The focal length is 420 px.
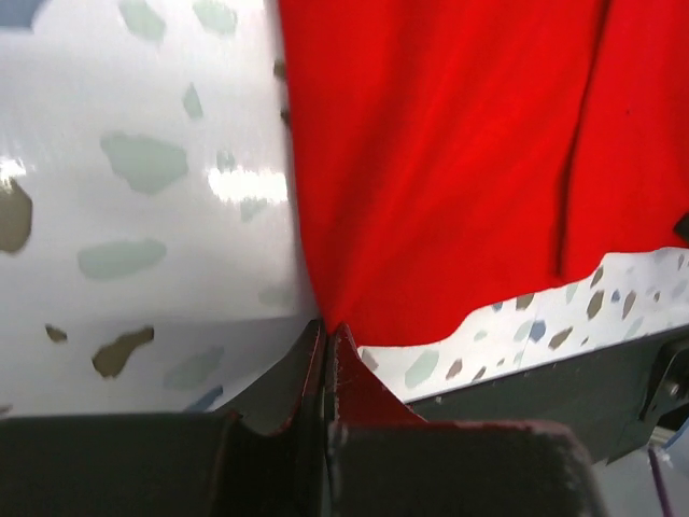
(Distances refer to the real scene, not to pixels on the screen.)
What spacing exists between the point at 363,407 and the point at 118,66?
0.302 feet

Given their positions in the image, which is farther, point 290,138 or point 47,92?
point 290,138

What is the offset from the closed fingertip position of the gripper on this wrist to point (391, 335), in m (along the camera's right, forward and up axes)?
(0.024, 0.015, -0.004)

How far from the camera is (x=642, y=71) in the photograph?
0.18 m

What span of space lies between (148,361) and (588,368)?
0.26 meters

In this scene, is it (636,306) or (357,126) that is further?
(636,306)

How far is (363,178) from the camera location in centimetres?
13.0

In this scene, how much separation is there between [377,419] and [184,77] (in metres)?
0.09

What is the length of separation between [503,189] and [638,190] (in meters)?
0.10

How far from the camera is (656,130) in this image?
0.20 meters

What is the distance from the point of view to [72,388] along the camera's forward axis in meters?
0.12

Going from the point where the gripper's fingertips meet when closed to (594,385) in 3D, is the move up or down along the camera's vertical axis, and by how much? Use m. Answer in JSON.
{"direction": "down", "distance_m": 0.060}

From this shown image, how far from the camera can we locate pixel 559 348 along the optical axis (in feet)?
0.80

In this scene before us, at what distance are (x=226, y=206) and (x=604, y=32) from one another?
0.515 feet

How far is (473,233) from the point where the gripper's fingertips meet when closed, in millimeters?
69

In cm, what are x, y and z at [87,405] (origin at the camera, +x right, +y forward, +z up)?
(-7.7, 12.1, -4.2)

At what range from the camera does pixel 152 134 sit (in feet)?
0.34

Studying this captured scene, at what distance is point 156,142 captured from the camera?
10.4cm

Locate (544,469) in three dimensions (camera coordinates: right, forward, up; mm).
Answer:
(15, 31, -16)

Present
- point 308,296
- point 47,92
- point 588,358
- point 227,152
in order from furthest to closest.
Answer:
point 588,358
point 308,296
point 227,152
point 47,92

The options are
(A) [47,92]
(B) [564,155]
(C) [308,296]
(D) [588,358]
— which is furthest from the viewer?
(D) [588,358]

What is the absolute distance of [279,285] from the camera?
13.7 cm

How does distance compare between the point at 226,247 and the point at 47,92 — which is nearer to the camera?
the point at 47,92

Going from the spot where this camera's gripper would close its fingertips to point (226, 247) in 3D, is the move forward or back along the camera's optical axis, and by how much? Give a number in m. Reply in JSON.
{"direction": "back", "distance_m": 0.025}

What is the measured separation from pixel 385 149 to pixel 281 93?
0.03 m

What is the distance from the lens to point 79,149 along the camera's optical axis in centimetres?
9.7

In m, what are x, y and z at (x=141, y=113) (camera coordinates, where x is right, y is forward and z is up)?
(-0.051, 0.100, 0.036)
